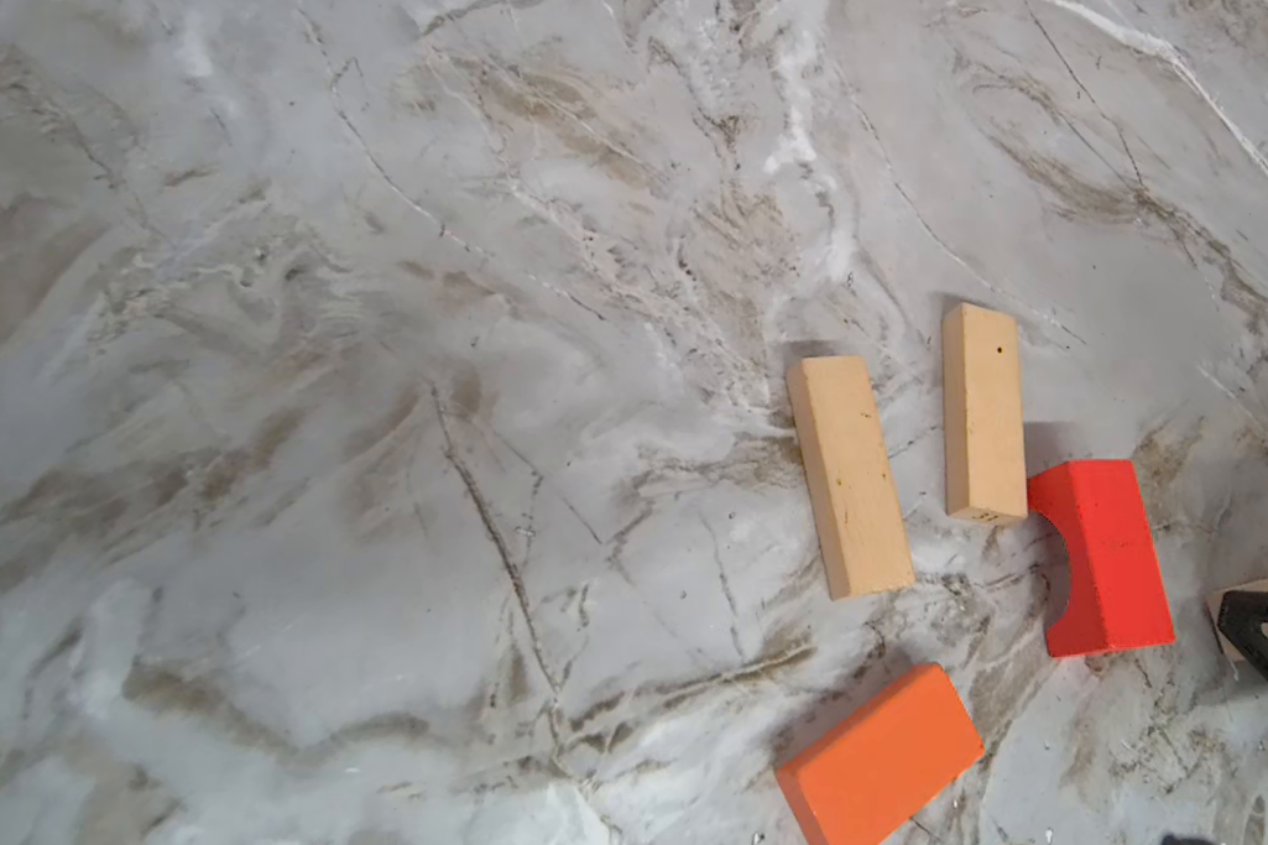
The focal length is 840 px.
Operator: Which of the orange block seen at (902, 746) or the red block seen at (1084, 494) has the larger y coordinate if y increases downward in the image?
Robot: the orange block
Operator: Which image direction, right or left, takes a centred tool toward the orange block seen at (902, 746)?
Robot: right
